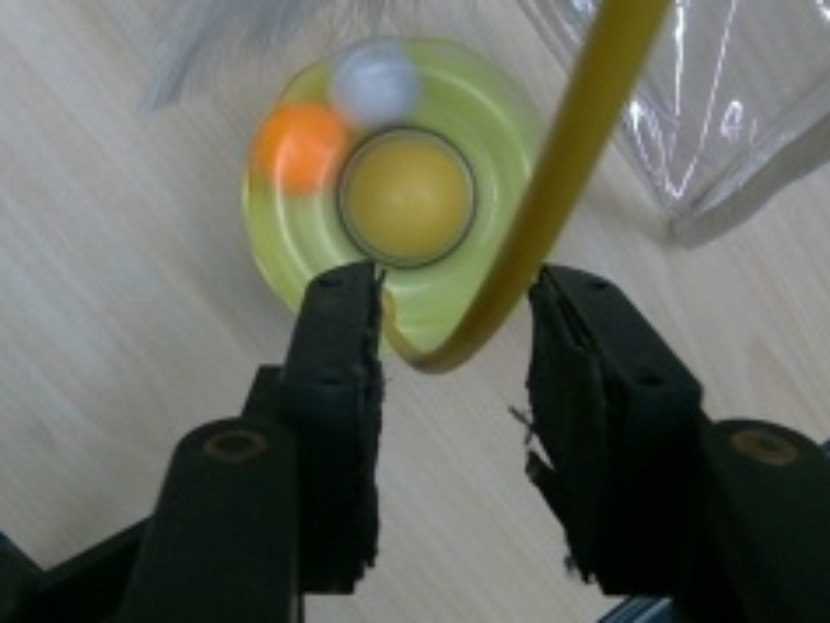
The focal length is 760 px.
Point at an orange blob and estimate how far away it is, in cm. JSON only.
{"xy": [302, 138], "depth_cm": 19.4}
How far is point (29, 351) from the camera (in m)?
0.246
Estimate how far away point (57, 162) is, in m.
0.236
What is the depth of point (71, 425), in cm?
25.3
